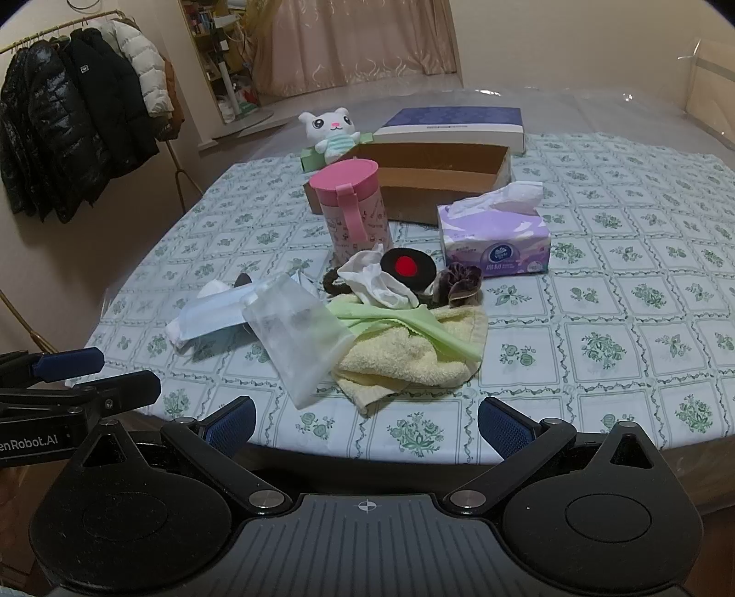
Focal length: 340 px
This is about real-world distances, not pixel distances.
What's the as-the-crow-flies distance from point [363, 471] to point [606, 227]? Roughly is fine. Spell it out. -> Fifty centimetres.
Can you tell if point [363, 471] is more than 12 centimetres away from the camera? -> Yes.
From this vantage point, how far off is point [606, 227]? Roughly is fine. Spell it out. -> Forty-four centimetres.
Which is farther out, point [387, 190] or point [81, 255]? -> Point [81, 255].
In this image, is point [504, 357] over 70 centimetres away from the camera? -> No.
